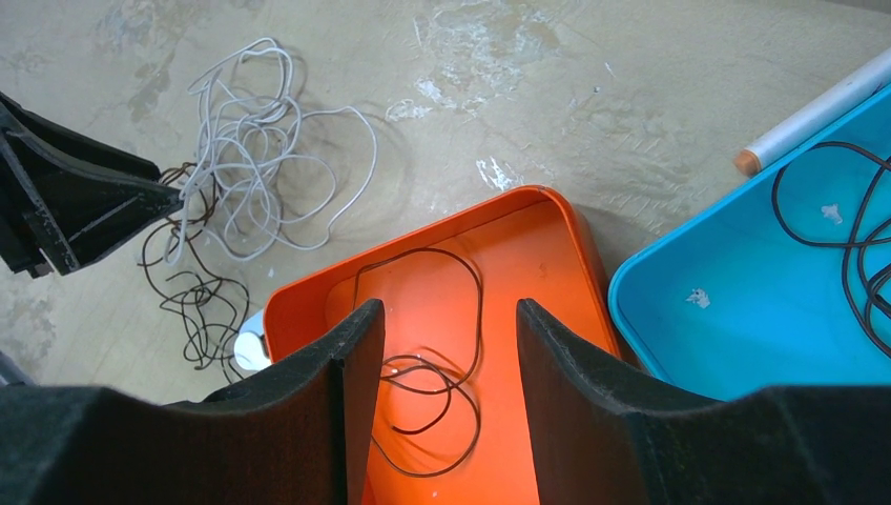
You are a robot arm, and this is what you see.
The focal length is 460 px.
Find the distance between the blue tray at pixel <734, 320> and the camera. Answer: 22.0 cm
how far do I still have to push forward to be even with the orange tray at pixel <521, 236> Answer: 9.2 cm
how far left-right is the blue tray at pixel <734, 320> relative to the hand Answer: 13.8 cm right
